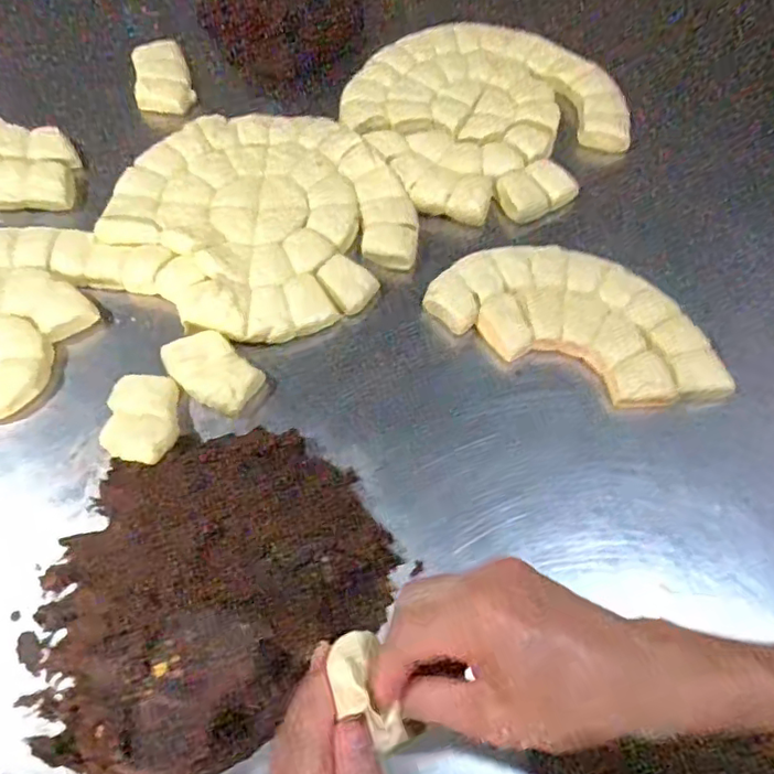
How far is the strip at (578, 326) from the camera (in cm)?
65.3
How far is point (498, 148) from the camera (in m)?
0.776
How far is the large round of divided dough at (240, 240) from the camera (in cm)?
70.0
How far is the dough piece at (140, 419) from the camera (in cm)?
57.8
